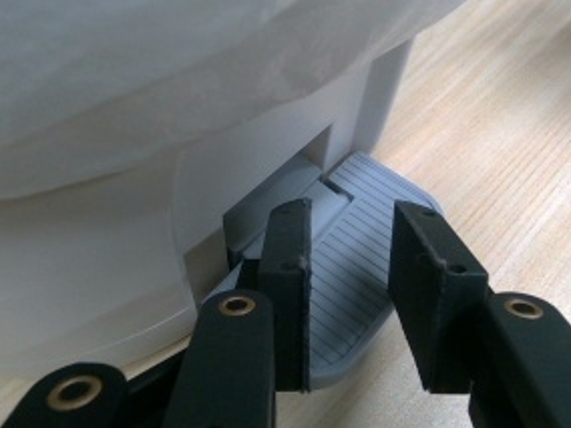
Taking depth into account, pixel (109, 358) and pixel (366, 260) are 5.9 cm apart.
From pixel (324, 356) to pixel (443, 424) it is 3.8 cm.
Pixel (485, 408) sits 6.3 cm from the camera.
